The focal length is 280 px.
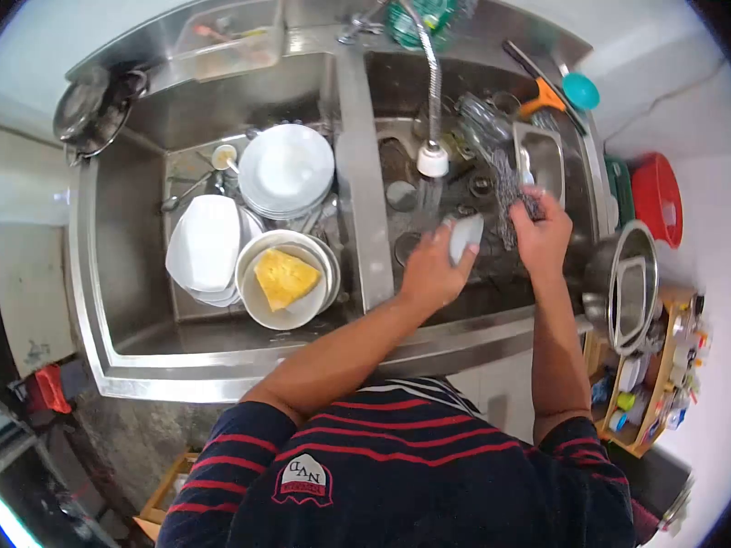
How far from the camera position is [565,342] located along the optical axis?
0.304 meters

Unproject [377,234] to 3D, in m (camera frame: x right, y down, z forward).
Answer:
(0.018, -0.058, 0.413)

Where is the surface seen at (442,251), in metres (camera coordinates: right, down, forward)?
(0.113, -0.034, 0.400)

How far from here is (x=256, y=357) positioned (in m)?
0.413

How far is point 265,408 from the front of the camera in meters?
0.300

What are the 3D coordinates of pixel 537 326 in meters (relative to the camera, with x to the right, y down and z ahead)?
(0.248, 0.073, 0.345)

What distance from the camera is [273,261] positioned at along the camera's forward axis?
0.478 metres

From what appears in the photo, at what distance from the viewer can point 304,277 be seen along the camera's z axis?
1.584 ft

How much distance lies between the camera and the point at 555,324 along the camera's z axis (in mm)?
311

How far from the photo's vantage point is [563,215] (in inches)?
11.49

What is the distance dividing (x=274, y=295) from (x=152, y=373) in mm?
266

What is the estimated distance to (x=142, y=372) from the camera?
0.338 m

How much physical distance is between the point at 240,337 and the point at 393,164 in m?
0.578

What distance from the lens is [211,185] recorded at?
2.090ft
